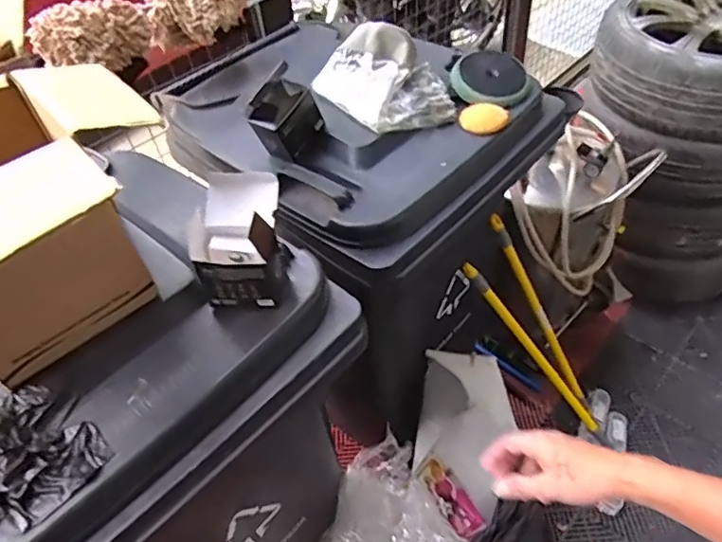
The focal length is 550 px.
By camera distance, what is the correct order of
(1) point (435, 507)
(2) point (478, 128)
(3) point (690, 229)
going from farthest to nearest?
1. (3) point (690, 229)
2. (1) point (435, 507)
3. (2) point (478, 128)

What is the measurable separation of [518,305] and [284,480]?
647 millimetres

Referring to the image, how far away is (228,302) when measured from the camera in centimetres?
70.9

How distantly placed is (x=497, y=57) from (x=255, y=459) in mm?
882

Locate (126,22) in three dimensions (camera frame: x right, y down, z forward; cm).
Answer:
(-42.6, -45.2, 100.3)

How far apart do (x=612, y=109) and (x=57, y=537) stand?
63.47 inches

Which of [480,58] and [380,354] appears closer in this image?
[480,58]

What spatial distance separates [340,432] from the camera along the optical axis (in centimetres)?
162.0

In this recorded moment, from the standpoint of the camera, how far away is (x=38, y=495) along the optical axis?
56.8cm

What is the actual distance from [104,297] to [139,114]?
220 millimetres

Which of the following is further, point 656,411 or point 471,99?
point 656,411

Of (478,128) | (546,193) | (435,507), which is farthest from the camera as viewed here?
(546,193)

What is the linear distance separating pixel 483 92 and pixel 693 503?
0.769 m

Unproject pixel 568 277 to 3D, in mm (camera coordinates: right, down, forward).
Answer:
(554, 16, 1469)

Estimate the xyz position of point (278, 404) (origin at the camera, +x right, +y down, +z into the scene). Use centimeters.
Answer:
(-10.3, 16.6, 68.7)

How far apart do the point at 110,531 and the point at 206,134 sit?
2.284 ft

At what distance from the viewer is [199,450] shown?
632mm

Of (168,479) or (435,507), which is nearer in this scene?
(168,479)

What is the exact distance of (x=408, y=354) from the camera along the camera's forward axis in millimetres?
1317

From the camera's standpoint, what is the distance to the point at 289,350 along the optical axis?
703 millimetres

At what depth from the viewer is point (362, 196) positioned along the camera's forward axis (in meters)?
0.876

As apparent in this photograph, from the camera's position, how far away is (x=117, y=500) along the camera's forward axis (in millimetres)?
586

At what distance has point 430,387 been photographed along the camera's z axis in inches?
52.77
